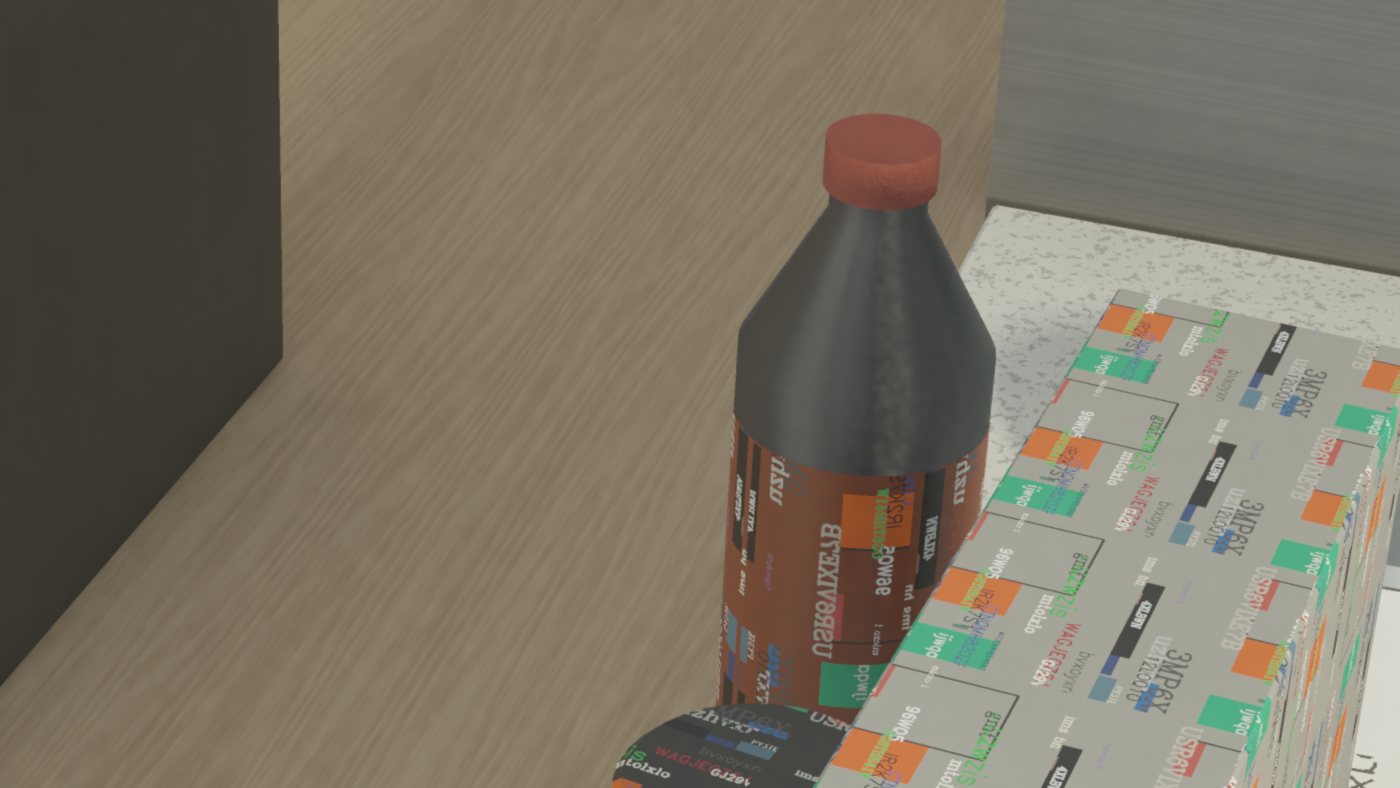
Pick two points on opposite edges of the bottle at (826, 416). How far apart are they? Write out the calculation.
True size ≈ 6.8 cm
Edges: (733, 410), (989, 427)
Size in pixels = √((989 − 733)² + (427 − 410)²) = 257 px
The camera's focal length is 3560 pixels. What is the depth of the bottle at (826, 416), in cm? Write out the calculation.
Depth = focal length × true size ÷ size in pixels = 3560 × 6.8 ÷ 257 = 94.2 cm
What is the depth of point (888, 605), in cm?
94.8
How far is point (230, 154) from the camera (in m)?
2.505
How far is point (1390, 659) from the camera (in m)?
0.927
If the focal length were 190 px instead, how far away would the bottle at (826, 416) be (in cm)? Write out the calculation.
Depth = focal length × true size ÷ size in pixels = 190 × 6.8 ÷ 257 = 5.0 cm
